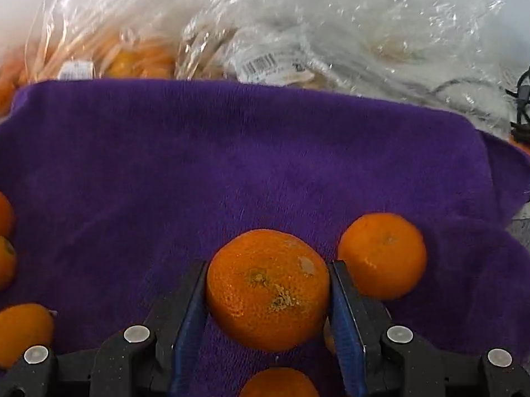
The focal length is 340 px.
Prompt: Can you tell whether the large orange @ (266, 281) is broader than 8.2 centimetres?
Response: No.

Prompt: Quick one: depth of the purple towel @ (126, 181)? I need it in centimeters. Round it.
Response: About 20 centimetres.

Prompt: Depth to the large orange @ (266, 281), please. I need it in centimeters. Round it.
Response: About 10 centimetres.

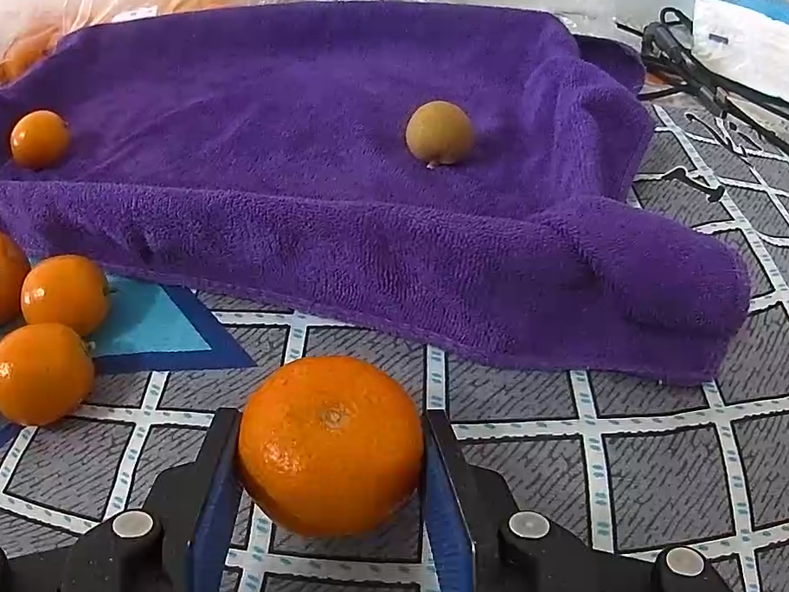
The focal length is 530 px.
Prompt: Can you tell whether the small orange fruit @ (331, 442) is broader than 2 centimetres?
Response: Yes.

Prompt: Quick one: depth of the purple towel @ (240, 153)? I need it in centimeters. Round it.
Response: About 24 centimetres.

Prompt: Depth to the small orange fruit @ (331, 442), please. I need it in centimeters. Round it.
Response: About 10 centimetres.

